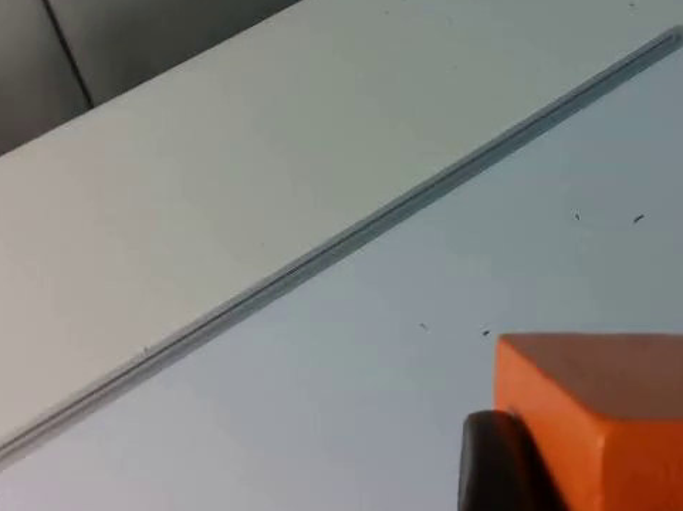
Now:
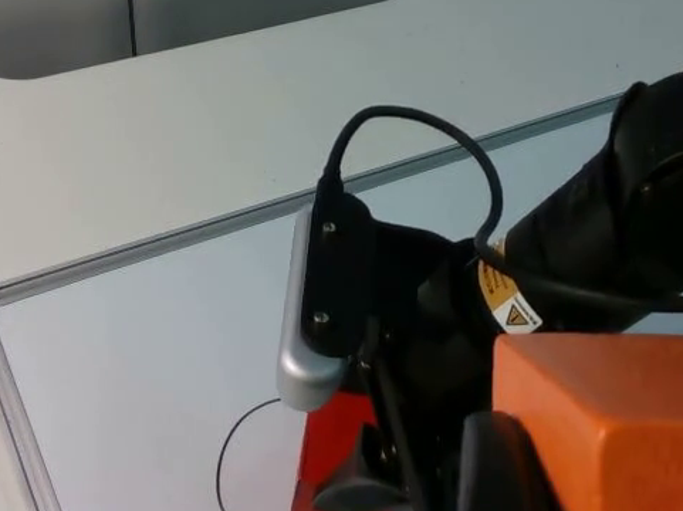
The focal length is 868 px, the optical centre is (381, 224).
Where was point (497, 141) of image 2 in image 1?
[507, 147]
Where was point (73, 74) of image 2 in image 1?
[19, 153]
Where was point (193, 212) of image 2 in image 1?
[180, 309]
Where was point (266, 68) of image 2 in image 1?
[230, 98]
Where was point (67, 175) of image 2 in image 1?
[35, 290]
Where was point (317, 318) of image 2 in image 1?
out of view
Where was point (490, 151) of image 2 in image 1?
[496, 157]
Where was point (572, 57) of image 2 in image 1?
[575, 5]
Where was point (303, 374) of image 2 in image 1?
out of view
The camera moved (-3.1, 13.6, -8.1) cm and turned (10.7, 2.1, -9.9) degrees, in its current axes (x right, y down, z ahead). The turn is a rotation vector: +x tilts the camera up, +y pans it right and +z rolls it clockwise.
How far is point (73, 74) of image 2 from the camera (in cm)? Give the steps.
Match in image 1: (19, 153)
Lens distortion: small
Without the rotation = (19, 153) rotated by (-10.7, -2.1, 9.9) degrees = (-13, 250)
Shift in y = 250 − 74 = 176 px
Pixels from centre = 250 − 224 = 26 px
Depth = (focal length × move down − pixels from centre × move ahead) ÷ shift = (868 × 13.6 − 26 × (-8.1)) ÷ 176 = (11804.8 − (-210.6)) ÷ 176 = 12015.4 ÷ 176 = 68.3 cm
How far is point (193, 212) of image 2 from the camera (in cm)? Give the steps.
Match in image 1: (180, 309)
Lens distortion: small
Without the rotation = (180, 309) rotated by (-10.7, -2.1, 9.9) degrees = (112, 438)
Shift in y = 438 − 212 = 226 px
Pixels from centre = 438 − 224 = 214 px
Depth = (focal length × move down − pixels from centre × move ahead) ÷ shift = (868 × 13.6 − 214 × (-8.1)) ÷ 226 = (11804.8 − (-1733.4)) ÷ 226 = 13538.2 ÷ 226 = 59.9 cm
